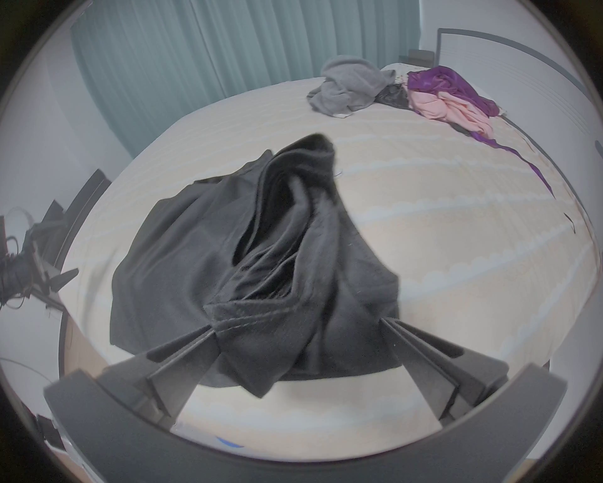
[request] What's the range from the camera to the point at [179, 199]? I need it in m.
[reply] The camera is 0.179 m from the point at [179, 199].
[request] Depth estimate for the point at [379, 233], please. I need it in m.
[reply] It's 0.136 m away.
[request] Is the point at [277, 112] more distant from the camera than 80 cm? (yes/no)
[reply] no
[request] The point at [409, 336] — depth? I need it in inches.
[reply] It's about 2.4 in away.
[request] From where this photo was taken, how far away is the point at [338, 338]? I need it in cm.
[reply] About 8.6 cm from the camera.
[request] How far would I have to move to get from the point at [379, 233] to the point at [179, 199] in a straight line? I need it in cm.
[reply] Somewhere around 23.8 cm.
